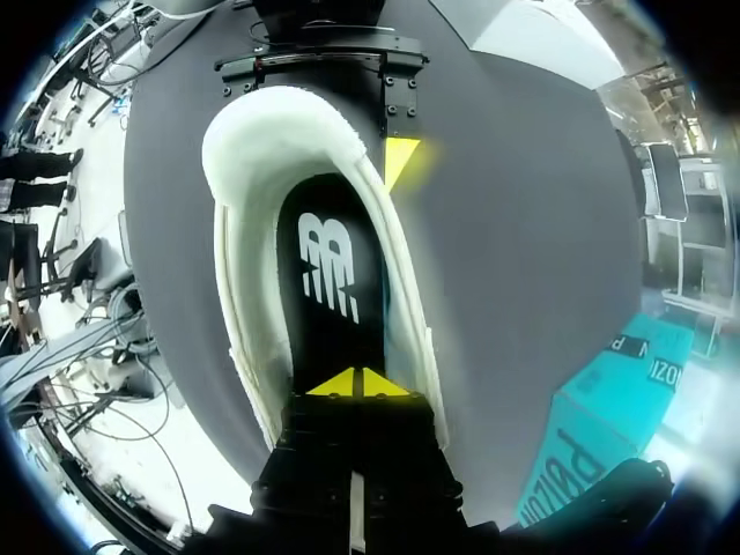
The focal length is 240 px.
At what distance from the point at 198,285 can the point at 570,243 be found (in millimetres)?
350

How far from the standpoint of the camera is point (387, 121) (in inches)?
4.60

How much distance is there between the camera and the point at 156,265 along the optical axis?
15.5cm

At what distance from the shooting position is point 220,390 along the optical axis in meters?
0.17

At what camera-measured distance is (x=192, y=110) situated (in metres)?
0.14

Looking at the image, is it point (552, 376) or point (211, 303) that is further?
point (552, 376)

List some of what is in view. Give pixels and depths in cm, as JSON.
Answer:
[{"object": "insole", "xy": [330, 279], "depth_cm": 12.1}]

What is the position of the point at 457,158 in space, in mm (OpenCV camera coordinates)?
(74, -95, 165)

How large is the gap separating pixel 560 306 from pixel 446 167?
185mm

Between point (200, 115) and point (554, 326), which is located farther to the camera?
point (554, 326)

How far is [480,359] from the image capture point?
0.621 ft

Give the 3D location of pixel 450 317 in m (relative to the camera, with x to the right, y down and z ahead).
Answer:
(0.069, 0.029, 0.181)

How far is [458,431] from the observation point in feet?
0.66

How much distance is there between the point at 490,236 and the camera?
0.575 feet

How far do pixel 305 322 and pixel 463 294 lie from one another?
0.397ft

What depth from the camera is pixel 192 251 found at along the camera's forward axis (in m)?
0.16

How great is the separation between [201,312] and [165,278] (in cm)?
4.7

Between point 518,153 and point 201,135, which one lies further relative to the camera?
point 518,153
